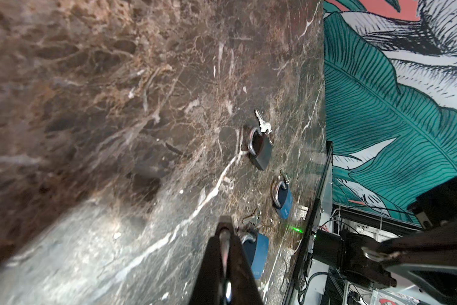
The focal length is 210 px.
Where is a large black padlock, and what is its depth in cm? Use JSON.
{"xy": [260, 142], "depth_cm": 22.1}
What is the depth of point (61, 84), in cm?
8.5
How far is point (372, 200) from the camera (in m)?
0.706
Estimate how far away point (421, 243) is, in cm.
13.4
